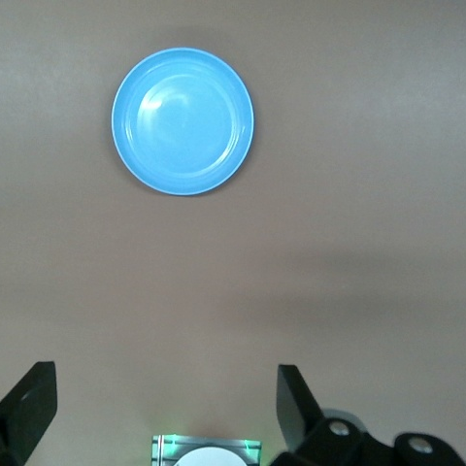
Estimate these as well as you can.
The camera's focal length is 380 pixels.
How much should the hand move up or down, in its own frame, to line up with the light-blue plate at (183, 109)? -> up by 8 inches
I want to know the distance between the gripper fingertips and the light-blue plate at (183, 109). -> 17 inches
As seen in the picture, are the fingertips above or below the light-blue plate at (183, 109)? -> below
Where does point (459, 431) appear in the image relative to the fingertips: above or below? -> below
